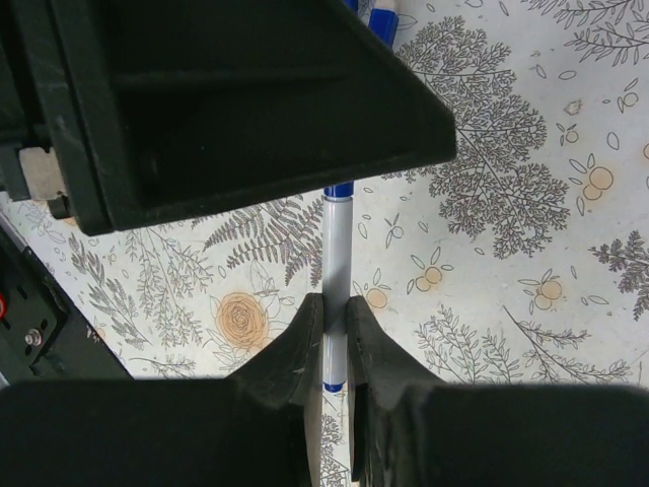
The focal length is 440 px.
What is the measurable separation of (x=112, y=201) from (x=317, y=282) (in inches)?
8.09

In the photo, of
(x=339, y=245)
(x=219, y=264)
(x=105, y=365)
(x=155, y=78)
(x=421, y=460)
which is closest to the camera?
(x=421, y=460)

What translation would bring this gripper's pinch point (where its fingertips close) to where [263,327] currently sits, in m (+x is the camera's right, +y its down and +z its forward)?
(-0.045, 0.036, 0.146)

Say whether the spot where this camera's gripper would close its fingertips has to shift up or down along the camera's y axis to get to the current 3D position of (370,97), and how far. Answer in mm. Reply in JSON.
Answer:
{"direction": "up", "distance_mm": 54}

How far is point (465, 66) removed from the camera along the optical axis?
0.743ft

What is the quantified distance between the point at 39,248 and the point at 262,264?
219mm

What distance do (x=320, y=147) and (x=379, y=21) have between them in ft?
0.537

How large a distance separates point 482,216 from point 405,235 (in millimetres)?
43

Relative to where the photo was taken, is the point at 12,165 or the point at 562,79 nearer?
the point at 12,165

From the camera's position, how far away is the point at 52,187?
0.083 meters

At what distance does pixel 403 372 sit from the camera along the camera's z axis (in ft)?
0.268

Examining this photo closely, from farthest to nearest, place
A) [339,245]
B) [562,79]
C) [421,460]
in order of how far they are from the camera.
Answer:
[562,79], [339,245], [421,460]

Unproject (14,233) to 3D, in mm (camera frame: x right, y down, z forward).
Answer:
(-269, -8, 387)

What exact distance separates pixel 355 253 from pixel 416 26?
0.423 feet

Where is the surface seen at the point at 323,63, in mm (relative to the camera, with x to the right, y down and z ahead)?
(0, -39, 96)

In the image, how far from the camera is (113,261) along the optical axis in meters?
0.343

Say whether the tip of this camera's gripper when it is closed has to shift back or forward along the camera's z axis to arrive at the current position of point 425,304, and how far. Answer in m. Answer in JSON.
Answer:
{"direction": "forward", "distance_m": 0.101}

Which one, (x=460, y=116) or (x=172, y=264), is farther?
(x=172, y=264)

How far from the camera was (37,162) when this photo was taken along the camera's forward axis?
3.16 inches

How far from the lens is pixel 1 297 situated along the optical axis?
0.386 m

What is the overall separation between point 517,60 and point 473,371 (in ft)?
0.547

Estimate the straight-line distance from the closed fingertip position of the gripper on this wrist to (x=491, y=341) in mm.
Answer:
129

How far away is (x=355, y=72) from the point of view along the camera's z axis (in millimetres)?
99

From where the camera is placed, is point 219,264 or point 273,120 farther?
point 219,264

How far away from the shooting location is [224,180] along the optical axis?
0.094 meters

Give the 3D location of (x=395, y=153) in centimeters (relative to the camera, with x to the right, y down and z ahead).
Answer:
(1.8, -2.2, 10.7)

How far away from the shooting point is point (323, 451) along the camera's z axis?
287 mm
